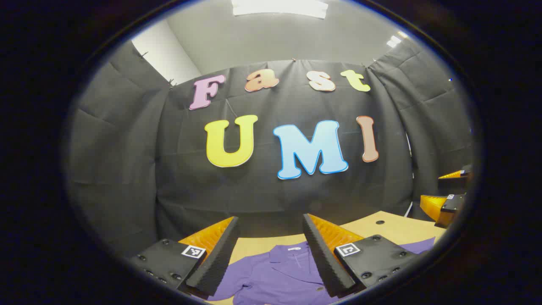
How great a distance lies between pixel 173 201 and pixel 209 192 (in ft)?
1.119

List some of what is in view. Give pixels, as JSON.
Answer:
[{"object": "purple garment", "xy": [275, 275]}]

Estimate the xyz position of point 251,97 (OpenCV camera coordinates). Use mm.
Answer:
(-141, -473, 904)

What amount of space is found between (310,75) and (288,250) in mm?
1294

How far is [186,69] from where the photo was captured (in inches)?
76.55

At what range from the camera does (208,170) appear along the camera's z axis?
75.7 centimetres

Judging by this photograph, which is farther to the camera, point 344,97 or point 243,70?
point 243,70

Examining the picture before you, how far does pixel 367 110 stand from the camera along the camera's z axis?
70.9 cm

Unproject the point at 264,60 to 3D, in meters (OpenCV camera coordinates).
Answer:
(-0.142, -2.296, 2.241)

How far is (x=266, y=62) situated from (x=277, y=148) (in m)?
1.051

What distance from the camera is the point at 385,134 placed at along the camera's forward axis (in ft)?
2.148

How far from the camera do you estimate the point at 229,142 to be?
2.637 feet

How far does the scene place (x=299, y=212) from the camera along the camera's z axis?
65.1 cm

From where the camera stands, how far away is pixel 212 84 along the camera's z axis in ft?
3.270

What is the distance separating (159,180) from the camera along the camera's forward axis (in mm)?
763

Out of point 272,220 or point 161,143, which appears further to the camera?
point 161,143

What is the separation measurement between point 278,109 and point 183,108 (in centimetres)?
81.3

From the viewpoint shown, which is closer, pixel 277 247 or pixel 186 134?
pixel 277 247
